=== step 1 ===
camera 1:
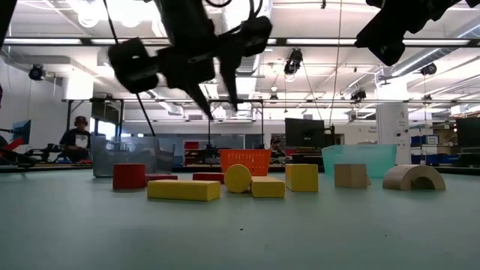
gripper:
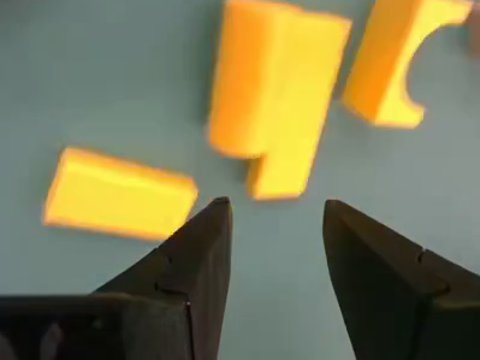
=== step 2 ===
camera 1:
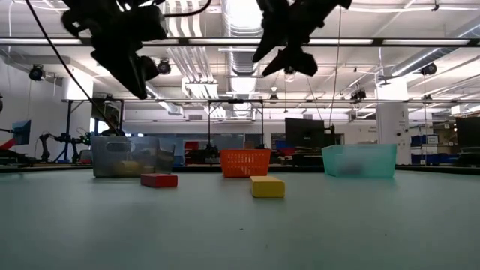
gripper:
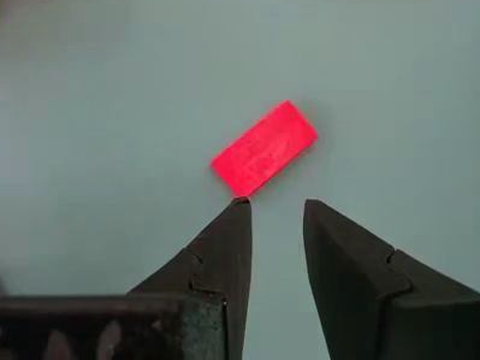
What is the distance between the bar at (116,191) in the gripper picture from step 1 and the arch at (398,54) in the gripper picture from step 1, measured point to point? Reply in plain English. 5.3 inches or so.
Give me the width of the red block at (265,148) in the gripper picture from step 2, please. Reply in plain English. Something like 1.2 inches.
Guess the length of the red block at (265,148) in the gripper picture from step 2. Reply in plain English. Approximately 2.4 inches.
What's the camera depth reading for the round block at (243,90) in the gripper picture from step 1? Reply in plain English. Somewhere near 5.9 inches.
